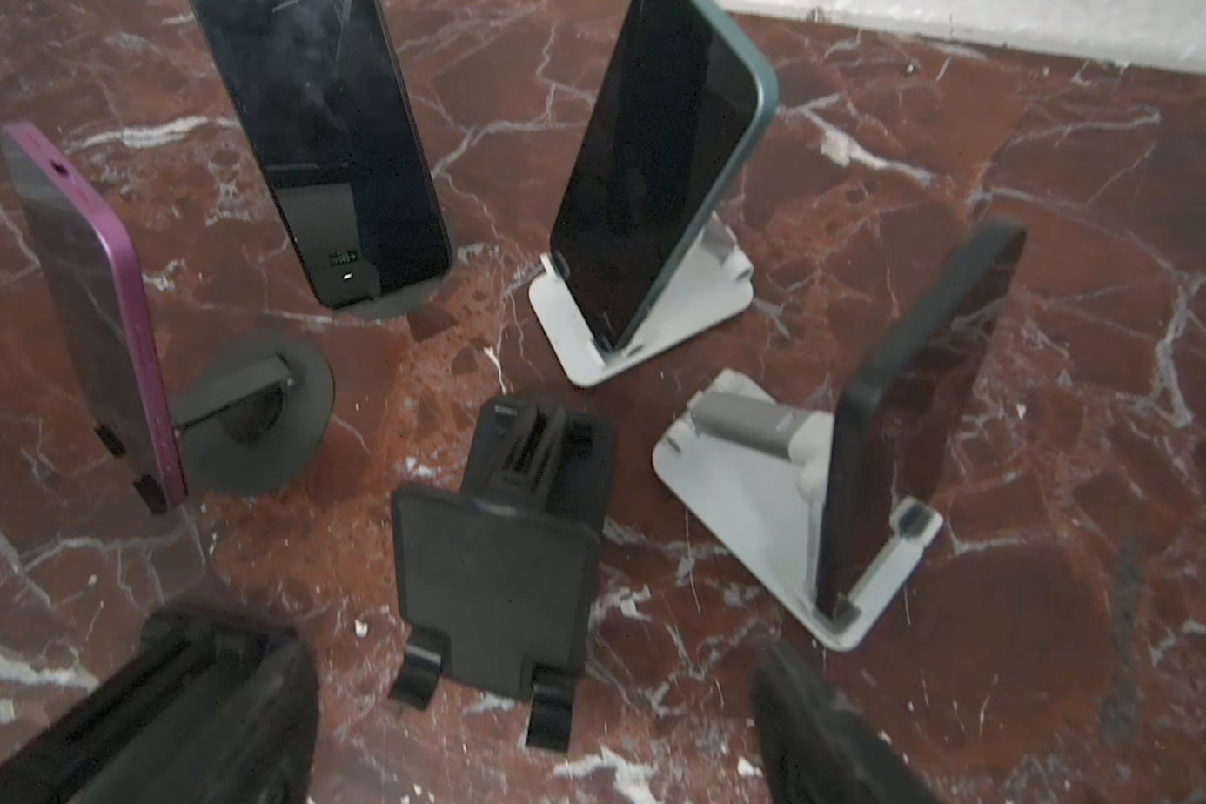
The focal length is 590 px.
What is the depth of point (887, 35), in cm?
39.3
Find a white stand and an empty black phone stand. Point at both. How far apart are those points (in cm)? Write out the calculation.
White stand: at (763, 482), depth ~ 27.2 cm
Empty black phone stand: at (493, 585), depth ~ 19.7 cm
Difference across the image ~ 12.1 cm
Depth difference = 27.2 - 19.7 = 7.5 cm
Distance = sqrt(difference across the image**2 + depth difference**2) = sqrt(12.1**2 + 7.5**2) = 14.2 cm
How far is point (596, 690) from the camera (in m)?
0.252
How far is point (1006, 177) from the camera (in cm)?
34.1
